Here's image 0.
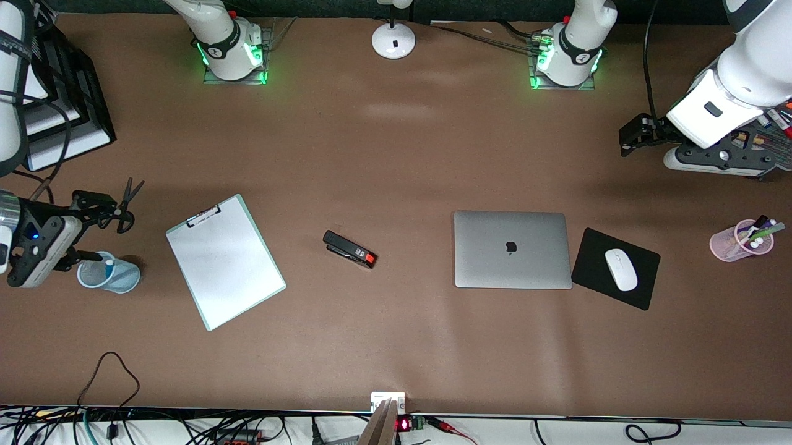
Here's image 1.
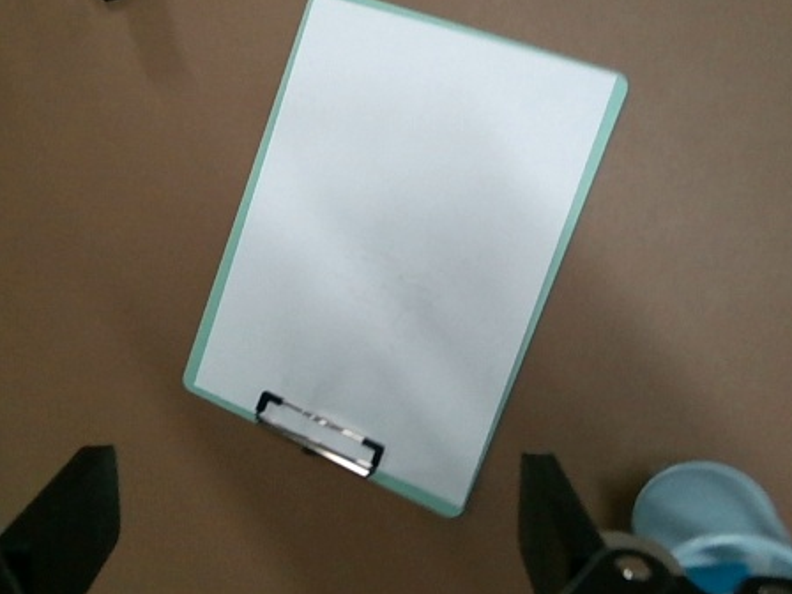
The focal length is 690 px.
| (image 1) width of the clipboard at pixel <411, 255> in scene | 22.2 cm |
